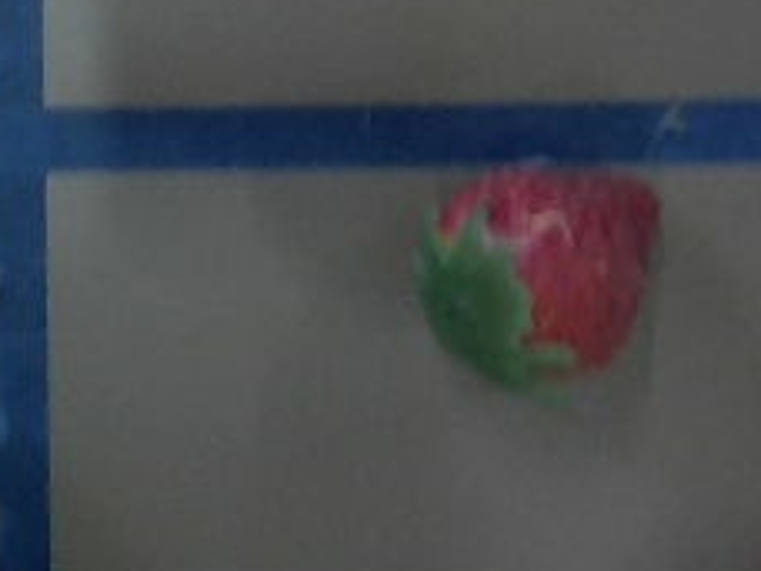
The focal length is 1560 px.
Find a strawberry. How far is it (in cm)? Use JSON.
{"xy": [539, 255], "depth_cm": 20.7}
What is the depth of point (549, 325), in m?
0.21
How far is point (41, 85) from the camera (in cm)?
23.2
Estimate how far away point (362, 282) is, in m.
0.24
